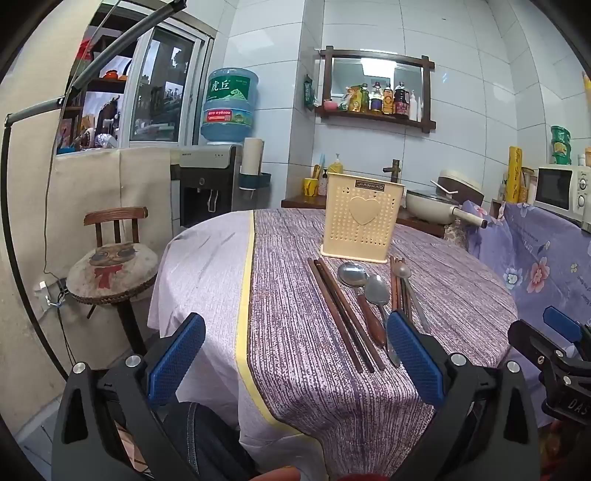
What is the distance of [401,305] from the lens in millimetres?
272

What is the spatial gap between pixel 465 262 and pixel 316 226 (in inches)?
16.51

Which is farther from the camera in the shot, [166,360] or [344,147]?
[344,147]

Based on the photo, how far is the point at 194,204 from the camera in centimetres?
102.0

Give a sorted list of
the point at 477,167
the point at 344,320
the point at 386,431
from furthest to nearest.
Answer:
the point at 477,167, the point at 344,320, the point at 386,431

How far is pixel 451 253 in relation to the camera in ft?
1.679

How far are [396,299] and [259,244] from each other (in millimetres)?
274

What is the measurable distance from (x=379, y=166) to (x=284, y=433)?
55.43 inches

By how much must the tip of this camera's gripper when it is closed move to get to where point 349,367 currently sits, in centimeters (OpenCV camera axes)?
(4.7, 6.9, 4.4)

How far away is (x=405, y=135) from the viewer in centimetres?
116.1

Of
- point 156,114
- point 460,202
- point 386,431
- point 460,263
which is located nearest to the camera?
point 386,431

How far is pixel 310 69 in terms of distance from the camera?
3.382ft

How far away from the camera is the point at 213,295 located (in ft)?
0.855

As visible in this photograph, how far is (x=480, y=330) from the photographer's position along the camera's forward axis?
21.0cm

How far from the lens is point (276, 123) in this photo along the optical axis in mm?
1026

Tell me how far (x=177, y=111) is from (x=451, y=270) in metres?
1.334

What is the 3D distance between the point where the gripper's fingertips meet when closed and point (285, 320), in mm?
113

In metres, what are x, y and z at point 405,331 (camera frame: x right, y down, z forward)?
(0.049, 0.037, 0.089)

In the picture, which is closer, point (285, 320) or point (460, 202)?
point (285, 320)

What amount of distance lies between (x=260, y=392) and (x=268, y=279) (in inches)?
6.68

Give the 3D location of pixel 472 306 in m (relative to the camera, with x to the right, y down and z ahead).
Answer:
(0.277, 0.091, 0.268)

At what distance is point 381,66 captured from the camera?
104.6 centimetres

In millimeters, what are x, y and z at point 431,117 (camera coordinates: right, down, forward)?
(852, -817, 1057)

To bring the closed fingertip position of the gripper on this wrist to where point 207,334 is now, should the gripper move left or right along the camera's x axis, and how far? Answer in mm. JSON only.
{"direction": "left", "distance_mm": 86}

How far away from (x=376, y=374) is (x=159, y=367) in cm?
17.1

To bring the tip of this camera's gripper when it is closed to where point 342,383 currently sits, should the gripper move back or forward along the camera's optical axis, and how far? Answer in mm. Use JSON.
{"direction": "forward", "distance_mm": 27}

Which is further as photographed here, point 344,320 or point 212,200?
point 212,200
